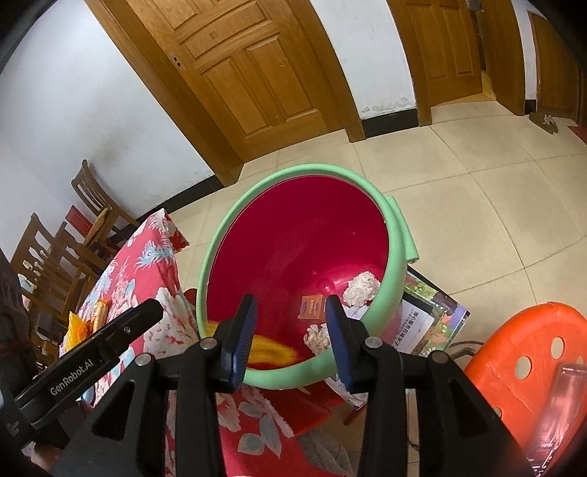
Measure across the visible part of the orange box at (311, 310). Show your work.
True size ≈ 4.6 cm
Endpoints: (311, 320), (312, 295)
Size in the image = √((312 − 311)² + (320 − 295)²) = 25 px
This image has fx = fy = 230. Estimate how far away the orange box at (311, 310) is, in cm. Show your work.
Depth = focal length × true size ÷ size in the image = 230 × 4.6 ÷ 25 = 42.3 cm
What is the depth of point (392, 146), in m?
1.045
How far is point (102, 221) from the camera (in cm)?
134.4
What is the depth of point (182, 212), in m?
1.621
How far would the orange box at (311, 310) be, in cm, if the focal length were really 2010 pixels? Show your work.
Depth = focal length × true size ÷ size in the image = 2010 × 4.6 ÷ 25 = 369.8 cm
